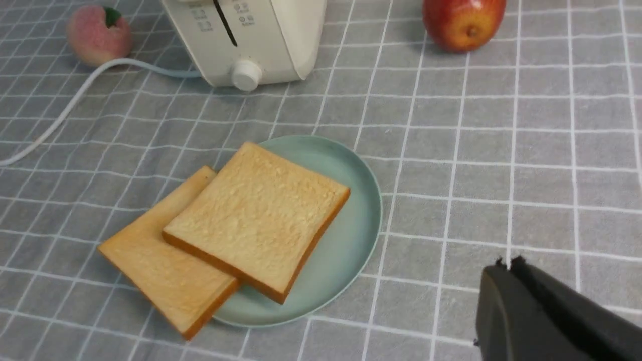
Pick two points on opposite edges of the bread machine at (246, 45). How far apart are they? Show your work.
True size ~ 13.8 cm
Endpoints: (184, 45), (319, 45)
Size in pixels = 319 - 184 = 135 px
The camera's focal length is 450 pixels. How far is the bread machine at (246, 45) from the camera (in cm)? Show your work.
Distance = focal length * true size / size in pixels = 450 * 13.8 / 135 = 46.0 cm
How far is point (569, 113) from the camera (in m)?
0.400
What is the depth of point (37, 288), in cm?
45.0
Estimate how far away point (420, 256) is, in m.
0.364
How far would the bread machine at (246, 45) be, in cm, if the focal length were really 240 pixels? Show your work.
Distance = focal length * true size / size in pixels = 240 * 13.8 / 135 = 24.5 cm
